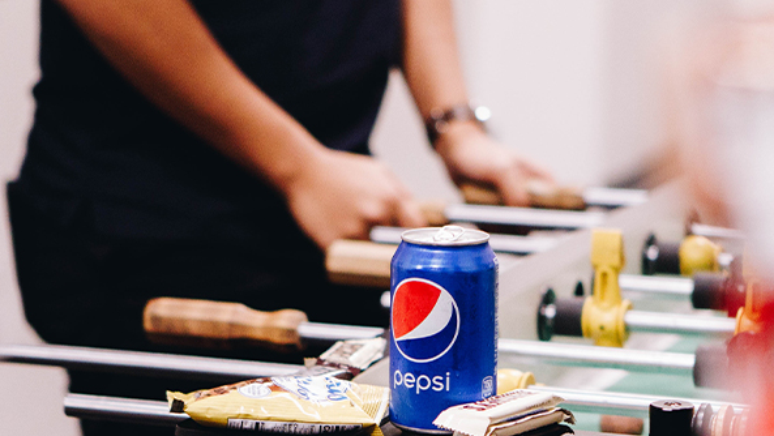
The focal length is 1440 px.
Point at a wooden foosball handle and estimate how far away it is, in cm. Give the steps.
Position in the image: (219, 324)
Edges: (142, 319), (299, 332)
Size in the image = sqrt((299 - 142)^2 + (332 - 319)^2) = 158 px
True size ≈ 12.1 cm
Depth = focal length * true size / size in the image = 1440 * 12.1 / 158 = 110.3 cm
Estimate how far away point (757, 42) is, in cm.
45.5
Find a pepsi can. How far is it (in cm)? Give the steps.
Position in the image: (441, 324)
Edges: (431, 434), (450, 227)
Size in the image = sqrt((450 - 431)^2 + (434 - 227)^2) = 208 px
True size ≈ 12.0 cm
Depth = focal length * true size / size in the image = 1440 * 12.0 / 208 = 83.1 cm
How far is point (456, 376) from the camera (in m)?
0.834
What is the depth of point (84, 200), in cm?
128.8
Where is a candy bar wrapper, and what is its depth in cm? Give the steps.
Position in the image: (286, 405)
Edges: (170, 404), (385, 407)
Size in the image = sqrt((385 - 170)^2 + (407 - 404)^2) = 215 px
True size ≈ 12.5 cm
Depth = focal length * true size / size in the image = 1440 * 12.5 / 215 = 83.7 cm
